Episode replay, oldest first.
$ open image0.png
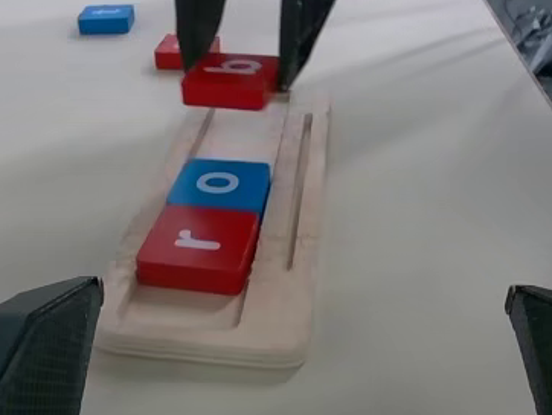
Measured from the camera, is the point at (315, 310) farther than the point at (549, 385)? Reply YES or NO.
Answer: YES
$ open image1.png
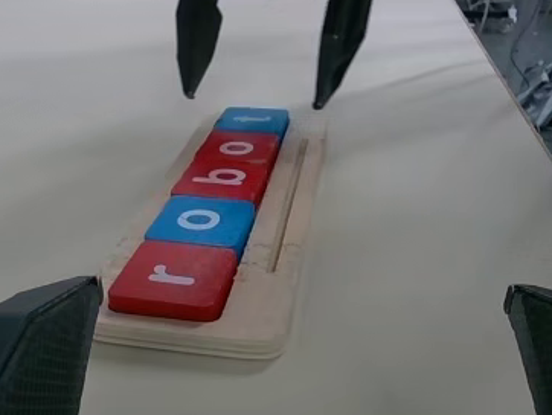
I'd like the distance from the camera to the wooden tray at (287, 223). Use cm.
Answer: 19.6 cm
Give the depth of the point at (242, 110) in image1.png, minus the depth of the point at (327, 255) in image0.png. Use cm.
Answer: 7.5 cm
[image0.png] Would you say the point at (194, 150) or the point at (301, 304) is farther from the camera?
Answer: the point at (194, 150)
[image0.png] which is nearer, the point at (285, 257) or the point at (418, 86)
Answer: the point at (285, 257)
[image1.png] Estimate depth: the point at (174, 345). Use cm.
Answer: 15.1 cm
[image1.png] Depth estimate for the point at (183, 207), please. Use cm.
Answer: 20.1 cm
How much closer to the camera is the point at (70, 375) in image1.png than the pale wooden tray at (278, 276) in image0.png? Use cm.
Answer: 7.3 cm
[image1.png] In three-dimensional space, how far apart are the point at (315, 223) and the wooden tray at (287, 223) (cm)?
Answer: 3.5 cm
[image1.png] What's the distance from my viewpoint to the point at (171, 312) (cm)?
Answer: 15.5 cm
